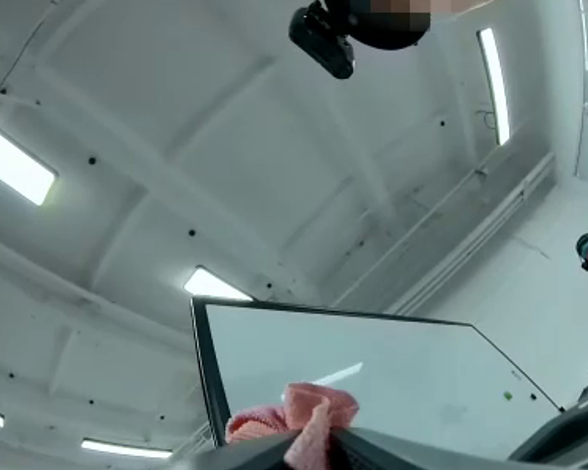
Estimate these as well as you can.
Q1. Tell me the distance from the viewpoint to the spot at x=391, y=404. A rough figure will do.
A1. 0.3 metres

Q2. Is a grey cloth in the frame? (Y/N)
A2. N

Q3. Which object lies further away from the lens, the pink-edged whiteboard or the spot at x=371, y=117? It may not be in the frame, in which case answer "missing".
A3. missing

Q4. Find the cloth and give the pixel. It may not be in the frame, in which case answer "missing".
A4. x=312, y=448

